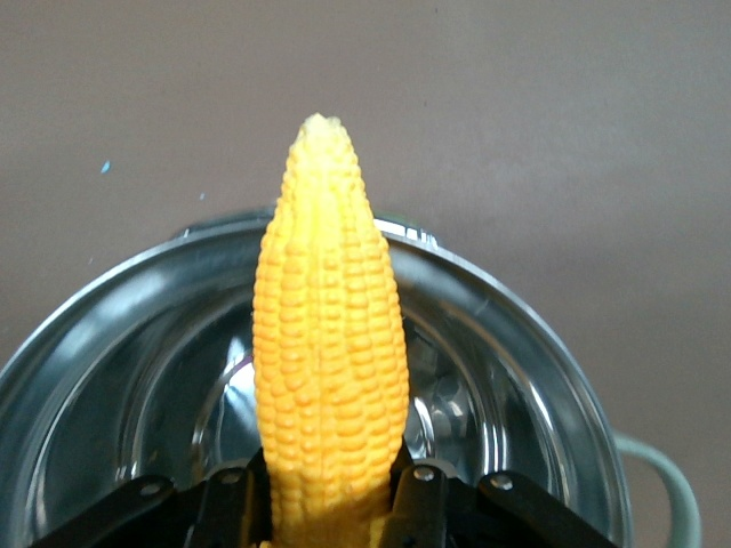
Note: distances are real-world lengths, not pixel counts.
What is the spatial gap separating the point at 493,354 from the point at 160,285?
12.4cm

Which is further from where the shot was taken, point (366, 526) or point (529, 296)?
point (529, 296)

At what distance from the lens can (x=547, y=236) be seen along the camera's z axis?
0.291 metres

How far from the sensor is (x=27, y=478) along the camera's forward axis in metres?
0.152

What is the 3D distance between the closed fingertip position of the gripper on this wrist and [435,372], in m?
0.059

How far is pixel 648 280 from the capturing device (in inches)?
11.60

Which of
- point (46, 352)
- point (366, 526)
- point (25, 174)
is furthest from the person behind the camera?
point (25, 174)

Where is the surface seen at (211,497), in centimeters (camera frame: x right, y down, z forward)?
(-3.8, 5.3, 10.6)

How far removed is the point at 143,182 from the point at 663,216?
342mm

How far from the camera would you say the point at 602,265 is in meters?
0.293

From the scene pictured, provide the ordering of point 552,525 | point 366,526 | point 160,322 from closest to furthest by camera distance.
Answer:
point 552,525 → point 366,526 → point 160,322

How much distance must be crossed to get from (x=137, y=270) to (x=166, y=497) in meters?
0.074

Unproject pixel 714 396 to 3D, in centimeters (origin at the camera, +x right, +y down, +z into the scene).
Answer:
(23.5, 8.2, 29.7)

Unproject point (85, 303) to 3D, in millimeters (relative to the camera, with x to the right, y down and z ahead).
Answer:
(-93, 9, 143)

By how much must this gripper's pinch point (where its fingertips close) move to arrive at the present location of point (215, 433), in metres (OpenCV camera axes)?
(-0.063, 0.016, 0.048)

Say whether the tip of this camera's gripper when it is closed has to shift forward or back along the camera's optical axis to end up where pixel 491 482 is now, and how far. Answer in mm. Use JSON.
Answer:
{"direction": "back", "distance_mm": 53}

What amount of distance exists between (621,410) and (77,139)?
0.396 metres

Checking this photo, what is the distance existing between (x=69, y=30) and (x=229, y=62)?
0.332ft

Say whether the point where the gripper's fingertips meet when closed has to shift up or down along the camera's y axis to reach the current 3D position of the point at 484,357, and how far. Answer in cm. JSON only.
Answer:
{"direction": "up", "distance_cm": 2.7}

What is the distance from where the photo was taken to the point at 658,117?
0.295m

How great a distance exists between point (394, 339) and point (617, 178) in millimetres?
247

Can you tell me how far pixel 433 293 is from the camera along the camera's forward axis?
0.535 ft

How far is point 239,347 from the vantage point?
0.659 feet

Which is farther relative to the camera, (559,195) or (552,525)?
(559,195)

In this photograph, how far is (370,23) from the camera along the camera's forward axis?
0.935 ft

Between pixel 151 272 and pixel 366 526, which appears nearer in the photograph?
pixel 366 526

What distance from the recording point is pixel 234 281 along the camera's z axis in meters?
0.162
